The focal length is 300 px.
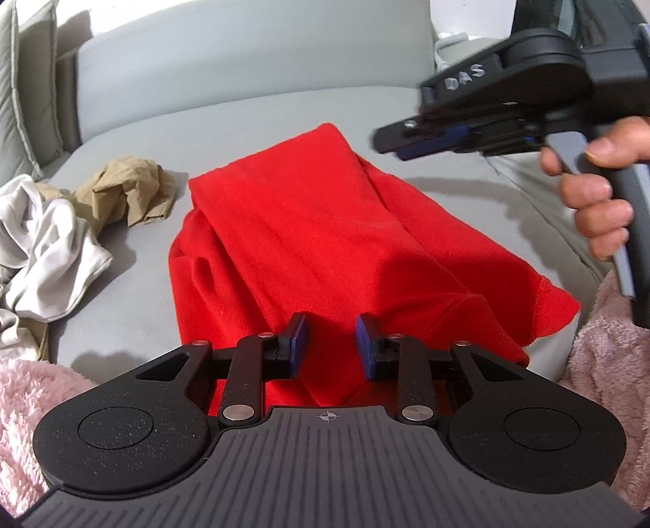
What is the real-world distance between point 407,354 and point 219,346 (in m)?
0.105

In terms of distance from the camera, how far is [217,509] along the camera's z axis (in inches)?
1.37

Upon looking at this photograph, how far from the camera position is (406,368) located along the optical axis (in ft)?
0.264

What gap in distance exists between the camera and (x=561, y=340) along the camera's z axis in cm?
17.2

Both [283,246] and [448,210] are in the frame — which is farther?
[448,210]

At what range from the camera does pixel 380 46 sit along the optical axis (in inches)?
20.34

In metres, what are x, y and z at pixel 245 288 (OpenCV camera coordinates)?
(-0.048, 0.016, 0.171)

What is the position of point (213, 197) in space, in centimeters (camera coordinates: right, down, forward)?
(-9.3, -5.1, 23.0)

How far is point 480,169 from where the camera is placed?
1.104 feet

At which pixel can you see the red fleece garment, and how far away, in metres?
(308, 244), 0.185 metres

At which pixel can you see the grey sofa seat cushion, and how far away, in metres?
(134, 284), 0.202 metres

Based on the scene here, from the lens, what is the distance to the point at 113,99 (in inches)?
19.25

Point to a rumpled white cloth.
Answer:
(48, 240)

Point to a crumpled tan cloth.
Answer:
(130, 195)

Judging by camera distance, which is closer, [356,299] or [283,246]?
[356,299]

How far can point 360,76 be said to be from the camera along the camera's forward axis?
21.65 inches

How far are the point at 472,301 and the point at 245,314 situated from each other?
115 millimetres

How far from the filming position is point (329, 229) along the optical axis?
187 millimetres

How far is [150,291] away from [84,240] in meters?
0.086

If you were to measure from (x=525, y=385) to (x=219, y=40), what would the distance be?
692 mm

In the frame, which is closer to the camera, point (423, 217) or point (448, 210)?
point (423, 217)
